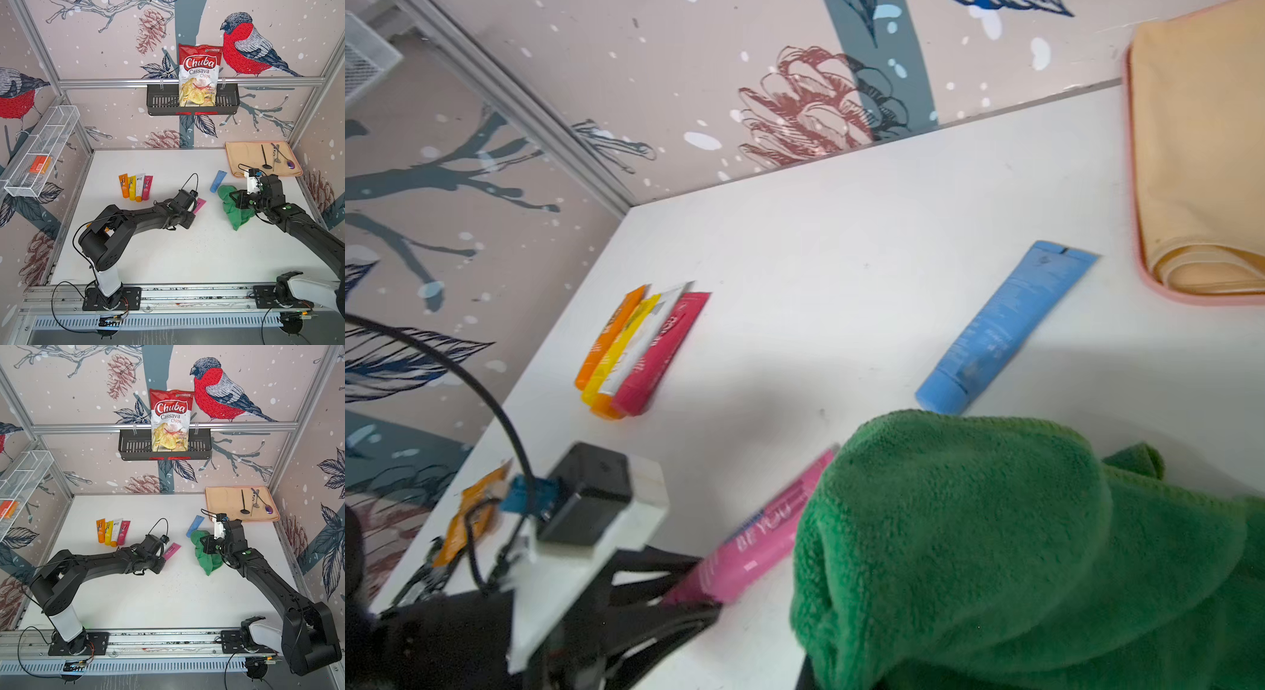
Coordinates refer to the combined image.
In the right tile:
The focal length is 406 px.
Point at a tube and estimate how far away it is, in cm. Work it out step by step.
Position in the image: (760, 541)
Endpoints: (747, 520), (782, 560)
Size in the image = sqrt((782 - 747)^2 + (560 - 520)^2) = 53 px
Physical size: about 3.3 cm
Depth = focal length * physical size / size in the image = 406 * 3.3 / 53 = 25.3 cm
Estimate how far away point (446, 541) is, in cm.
45.5
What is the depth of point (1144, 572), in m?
0.162
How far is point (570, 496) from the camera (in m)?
0.171
